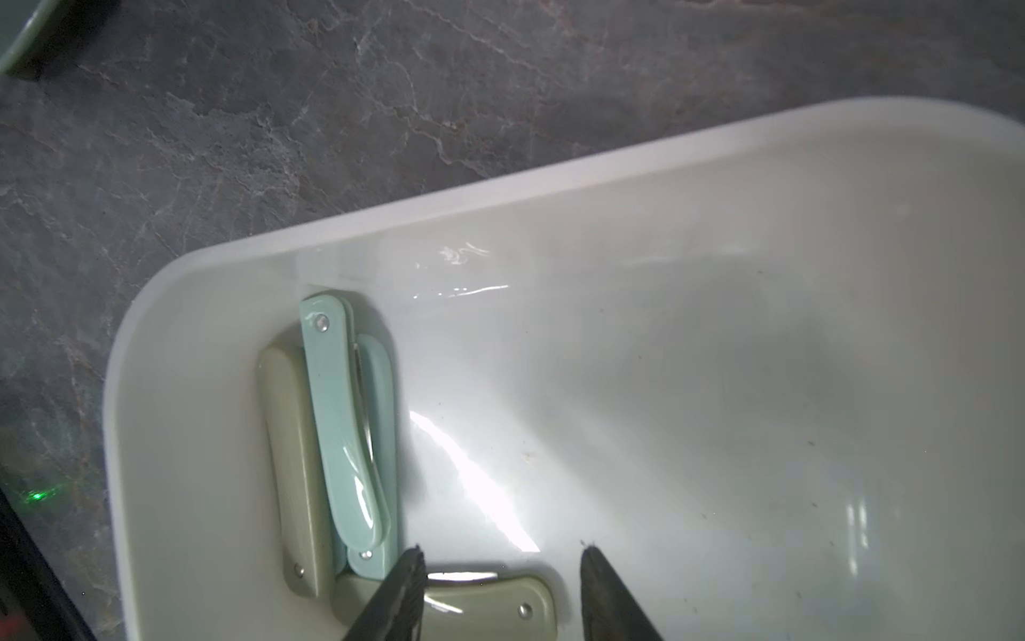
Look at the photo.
**Question:** Before the grasp: does the olive fruit knife @ column 291, row 471 fit within a 0.34 inches grip aperture? Write 1 for yes and 0 for no.
**Answer:** 0

**Question:** what's the real distance the olive fruit knife @ column 291, row 471 to the mint fruit knife @ column 344, row 421
**Answer:** 1.3 inches

**Question:** Roughly how long would you say the olive fruit knife @ column 291, row 471 is?
**Answer:** 3.9 inches

